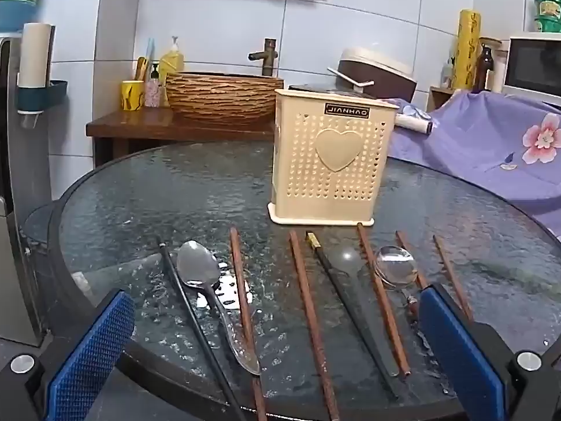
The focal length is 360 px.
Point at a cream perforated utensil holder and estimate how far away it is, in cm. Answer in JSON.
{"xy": [330, 140], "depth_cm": 39.9}
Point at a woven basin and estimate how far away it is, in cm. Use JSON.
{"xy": [218, 99], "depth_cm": 97.6}
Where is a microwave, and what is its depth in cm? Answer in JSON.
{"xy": [558, 70], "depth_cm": 80.9}
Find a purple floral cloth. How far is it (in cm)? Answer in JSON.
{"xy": [558, 172], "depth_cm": 69.8}
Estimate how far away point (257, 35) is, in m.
1.325
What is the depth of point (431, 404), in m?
0.181
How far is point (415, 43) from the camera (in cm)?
139.5
